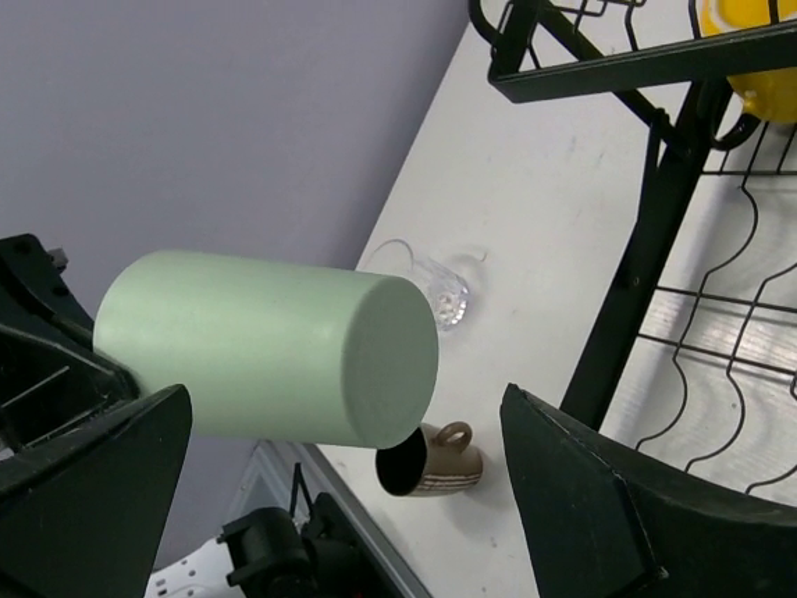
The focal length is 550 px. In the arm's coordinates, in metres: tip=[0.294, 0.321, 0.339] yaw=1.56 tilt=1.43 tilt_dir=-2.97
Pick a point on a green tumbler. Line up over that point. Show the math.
Green tumbler: pixel (285, 351)
Spot straight below the gripper: (774, 512)
Offset right in the image ≈ -0.035 m
Offset up in the image ≈ 0.028 m
Image right, in the arm's axes = (cos(yaw), sin(yaw)) = (cos(1.56), sin(1.56)) = (0.011, 1.000)
Image up, in the arm's axes = (-sin(yaw), cos(yaw)) = (-1.000, 0.011)
Move = offset right × image right + offset up × image up = -0.035 × (0.011, 1.000) + 0.028 × (-1.000, 0.011) = (-0.028, -0.035) m
Goal = tip + move = (0.294, 0.321) + (-0.028, -0.035) = (0.266, 0.286) m
Distance to move = √((-0.028)² + (-0.035)²) = 0.045 m
Already lined up (within 0.02 m)? 0.045 ≥ 0.02, so no
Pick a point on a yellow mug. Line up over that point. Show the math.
Yellow mug: pixel (767, 93)
Spot straight below the gripper: (774, 512)
Offset right in the image ≈ 0.085 m
Offset up in the image ≈ 0.237 m
Image right, in the arm's axes = (cos(yaw), sin(yaw)) = (cos(1.56), sin(1.56)) = (0.011, 1.000)
Image up, in the arm's axes = (-sin(yaw), cos(yaw)) = (-1.000, 0.011)
Move = offset right × image right + offset up × image up = 0.085 × (0.011, 1.000) + 0.237 × (-1.000, 0.011) = (-0.236, 0.088) m
Goal = tip + move = (0.294, 0.321) + (-0.236, 0.088) = (0.058, 0.409) m
Distance to move = √((-0.236)² + 0.088²) = 0.252 m
Already lined up (within 0.02 m)? 0.252 ≥ 0.02, so no
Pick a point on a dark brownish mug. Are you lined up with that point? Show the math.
Dark brownish mug: pixel (437, 462)
Spot straight below the gripper: (774, 512)
Offset right in the image ≈ -0.207 m
Offset up in the image ≈ 0.057 m
Image right, in the arm's axes = (cos(yaw), sin(yaw)) = (cos(1.56), sin(1.56)) = (0.011, 1.000)
Image up, in the arm's axes = (-sin(yaw), cos(yaw)) = (-1.000, 0.011)
Move = offset right × image right + offset up × image up = -0.207 × (0.011, 1.000) + 0.057 × (-1.000, 0.011) = (-0.059, -0.206) m
Goal = tip + move = (0.294, 0.321) + (-0.059, -0.206) = (0.235, 0.115) m
Distance to move = √((-0.059)² + (-0.206)²) = 0.214 m
Lined up (within 0.02 m)? 0.214 ≥ 0.02, so no
